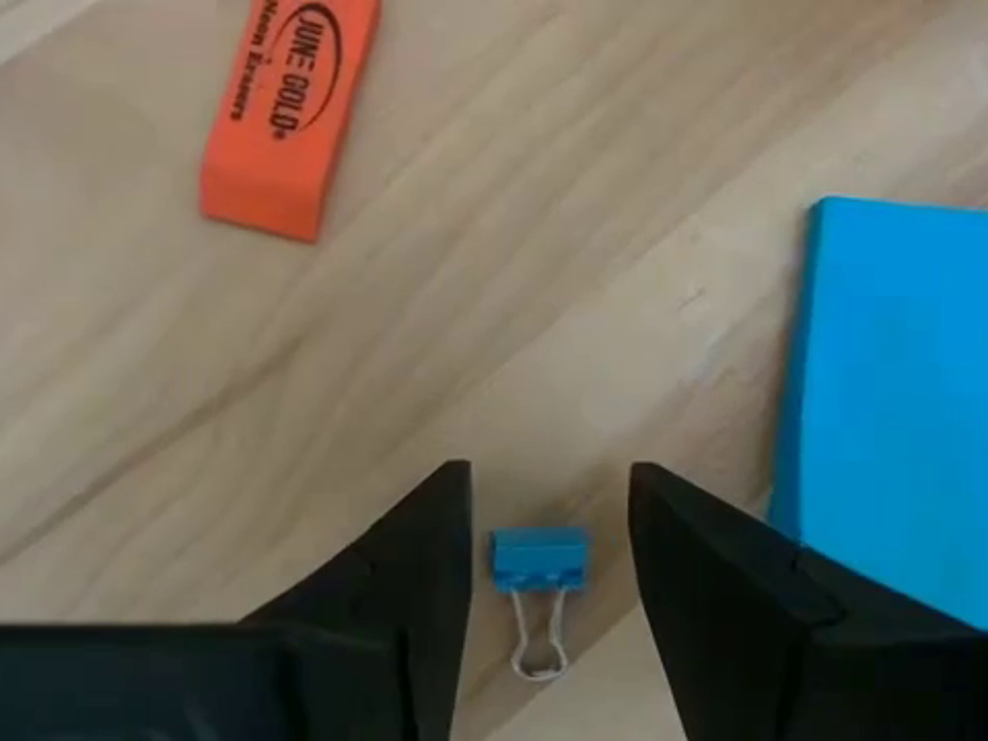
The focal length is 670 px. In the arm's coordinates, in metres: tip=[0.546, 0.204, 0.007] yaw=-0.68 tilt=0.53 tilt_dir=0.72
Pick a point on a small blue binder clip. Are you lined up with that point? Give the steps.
Small blue binder clip: at (538, 554)
Where the gripper would land: (546, 487)
Gap right in the picture ≈ -0.003 m
Gap up in the picture ≈ -0.010 m
Picture right, in the arm's axes = (cos(yaw), sin(yaw)) = (cos(-0.68), sin(-0.68)) = (0.778, -0.629)
Picture up, in the arm's axes = (-sin(yaw), cos(yaw)) = (0.629, 0.778)
Move = gap right × picture right + gap up × picture up = -0.003 × (0.778, -0.629) + (-0.010) × (0.629, 0.778) = (-0.009, -0.006) m
Goal = tip + move = (0.546, 0.204) + (-0.009, -0.006) = (0.537, 0.198) m
Length of the move = √((-0.009)² + (-0.006)²) = 0.011 m
Lined up (within 0.02 m)? 0.011 < 0.02, so yes
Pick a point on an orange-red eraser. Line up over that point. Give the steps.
Orange-red eraser: at (293, 103)
Where the gripper would land: (546, 487)
Gap right in the picture ≈ -0.043 m
Gap up in the picture ≈ 0.061 m
Picture right, in the arm's axes = (cos(yaw), sin(yaw)) = (cos(-0.68), sin(-0.68)) = (0.778, -0.629)
Picture up, in the arm's axes = (-sin(yaw), cos(yaw)) = (0.629, 0.778)
Move = gap right × picture right + gap up × picture up = -0.043 × (0.778, -0.629) + 0.061 × (0.629, 0.778) = (0.005, 0.075) m
Goal = tip + move = (0.546, 0.204) + (0.005, 0.075) = (0.551, 0.279) m
Length of the move = √(0.005² + 0.075²) = 0.075 m
Lined up to begin with (within 0.02 m)? 0.075 ≥ 0.02, so no
